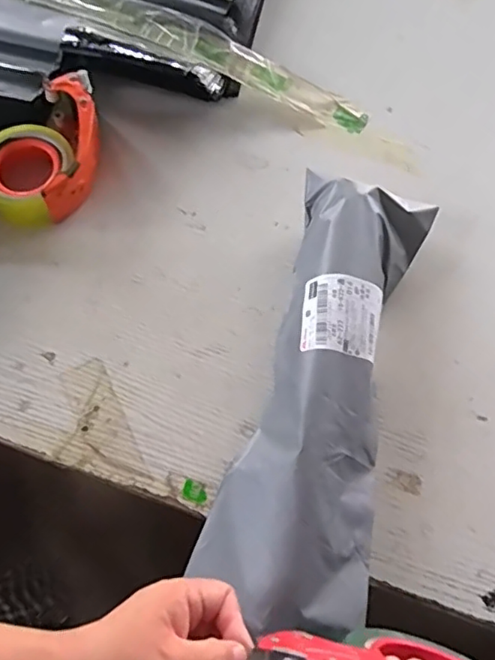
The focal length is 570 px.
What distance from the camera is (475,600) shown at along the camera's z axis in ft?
1.582

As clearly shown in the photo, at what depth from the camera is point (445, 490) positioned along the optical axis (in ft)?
1.692

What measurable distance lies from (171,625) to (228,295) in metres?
0.314

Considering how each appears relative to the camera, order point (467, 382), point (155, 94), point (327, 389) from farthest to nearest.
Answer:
point (155, 94), point (467, 382), point (327, 389)

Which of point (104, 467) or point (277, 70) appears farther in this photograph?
point (277, 70)

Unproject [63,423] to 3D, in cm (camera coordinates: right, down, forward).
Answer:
(-16.9, 8.6, 53.4)

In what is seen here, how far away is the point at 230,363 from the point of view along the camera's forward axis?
0.556 m

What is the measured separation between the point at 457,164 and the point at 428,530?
1.313 ft

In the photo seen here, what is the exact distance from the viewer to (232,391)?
0.545 metres

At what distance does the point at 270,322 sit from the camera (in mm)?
570

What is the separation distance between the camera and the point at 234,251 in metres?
0.599

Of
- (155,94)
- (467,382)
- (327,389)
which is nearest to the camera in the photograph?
(327,389)

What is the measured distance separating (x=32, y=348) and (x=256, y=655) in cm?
35.8

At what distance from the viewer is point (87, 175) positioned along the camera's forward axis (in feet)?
1.938

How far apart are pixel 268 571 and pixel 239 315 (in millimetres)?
242

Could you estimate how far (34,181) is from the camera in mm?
593

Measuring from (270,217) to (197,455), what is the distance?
0.861ft

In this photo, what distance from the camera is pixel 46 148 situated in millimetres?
595

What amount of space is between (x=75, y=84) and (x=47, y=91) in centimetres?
3.4

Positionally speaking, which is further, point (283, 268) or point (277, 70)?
point (277, 70)

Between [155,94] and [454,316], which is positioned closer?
[454,316]

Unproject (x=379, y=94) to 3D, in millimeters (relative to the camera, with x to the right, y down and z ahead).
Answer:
(160, -282, 683)

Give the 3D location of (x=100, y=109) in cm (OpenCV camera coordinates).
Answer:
(-15.9, -24.1, 62.9)
